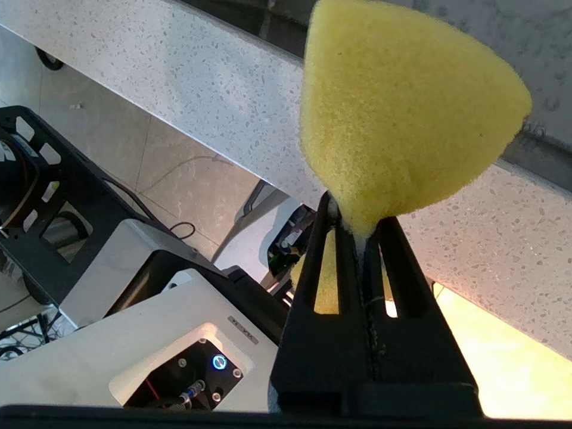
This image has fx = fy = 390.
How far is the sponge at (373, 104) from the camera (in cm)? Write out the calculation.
Actual size ≈ 4.9 cm
Opposite edges: (302, 148), (477, 41)
Apparent size = √((477 − 302)² + (148 − 41)²) = 205 px
Distance = focal length × actual size ÷ apparent size = 390 × 4.9 ÷ 205 = 9.3 cm
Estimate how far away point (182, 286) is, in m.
0.40
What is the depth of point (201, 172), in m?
1.51
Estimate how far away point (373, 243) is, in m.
0.10
